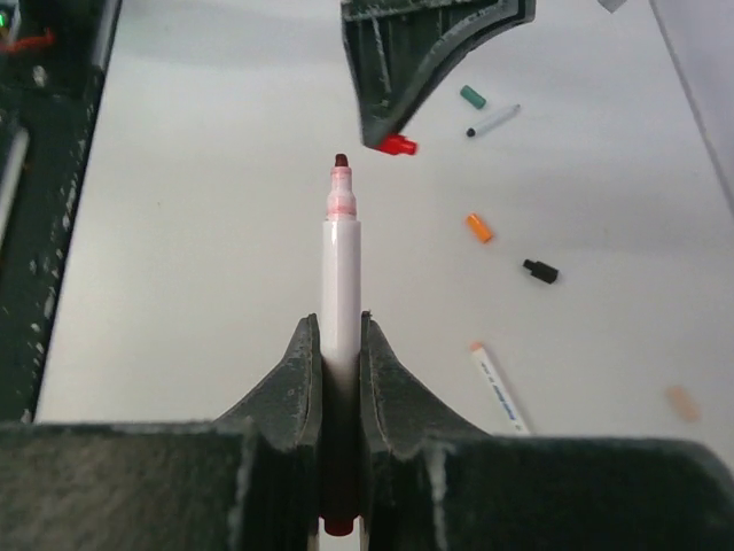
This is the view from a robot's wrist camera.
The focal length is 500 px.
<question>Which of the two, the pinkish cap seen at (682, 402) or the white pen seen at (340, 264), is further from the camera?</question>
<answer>pinkish cap</answer>
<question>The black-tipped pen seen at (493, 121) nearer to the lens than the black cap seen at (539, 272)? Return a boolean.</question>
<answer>False</answer>
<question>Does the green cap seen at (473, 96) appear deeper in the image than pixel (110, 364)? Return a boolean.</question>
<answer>True</answer>
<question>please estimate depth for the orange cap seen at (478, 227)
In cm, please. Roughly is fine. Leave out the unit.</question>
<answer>50</answer>
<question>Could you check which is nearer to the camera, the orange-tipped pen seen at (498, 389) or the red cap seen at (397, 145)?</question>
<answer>red cap</answer>
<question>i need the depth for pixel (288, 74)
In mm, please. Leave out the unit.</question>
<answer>533</answer>
